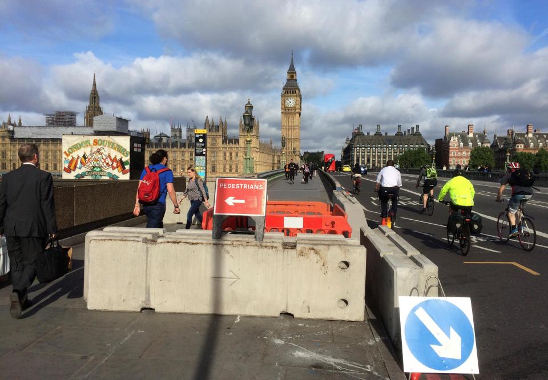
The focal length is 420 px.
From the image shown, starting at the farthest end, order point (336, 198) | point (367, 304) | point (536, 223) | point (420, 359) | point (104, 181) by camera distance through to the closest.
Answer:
point (104, 181)
point (536, 223)
point (336, 198)
point (367, 304)
point (420, 359)

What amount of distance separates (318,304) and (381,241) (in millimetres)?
1354

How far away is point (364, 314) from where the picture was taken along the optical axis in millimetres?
4945

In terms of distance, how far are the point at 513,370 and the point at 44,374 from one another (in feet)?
13.1

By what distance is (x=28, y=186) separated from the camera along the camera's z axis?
4660mm

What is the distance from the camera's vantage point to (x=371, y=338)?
169 inches

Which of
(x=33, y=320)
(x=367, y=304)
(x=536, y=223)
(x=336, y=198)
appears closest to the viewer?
(x=33, y=320)

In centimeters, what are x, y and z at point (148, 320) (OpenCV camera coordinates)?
(-139, 144, 462)

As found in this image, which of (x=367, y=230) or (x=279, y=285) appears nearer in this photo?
(x=279, y=285)

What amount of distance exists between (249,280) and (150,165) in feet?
11.6

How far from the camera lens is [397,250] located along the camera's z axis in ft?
16.5

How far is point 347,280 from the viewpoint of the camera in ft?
15.4

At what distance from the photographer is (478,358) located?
3953mm

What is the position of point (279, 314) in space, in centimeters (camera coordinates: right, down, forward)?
(7, 145, 484)

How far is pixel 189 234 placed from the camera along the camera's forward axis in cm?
506

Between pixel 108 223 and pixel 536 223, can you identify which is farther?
pixel 536 223

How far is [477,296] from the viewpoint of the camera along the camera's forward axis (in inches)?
226

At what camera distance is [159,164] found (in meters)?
7.32

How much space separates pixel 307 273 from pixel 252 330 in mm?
864

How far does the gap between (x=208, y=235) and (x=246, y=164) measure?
2481cm

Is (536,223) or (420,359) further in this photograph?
(536,223)

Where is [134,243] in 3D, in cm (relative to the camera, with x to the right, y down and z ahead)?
(-162, 62, 484)

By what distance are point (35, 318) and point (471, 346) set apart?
14.6 ft
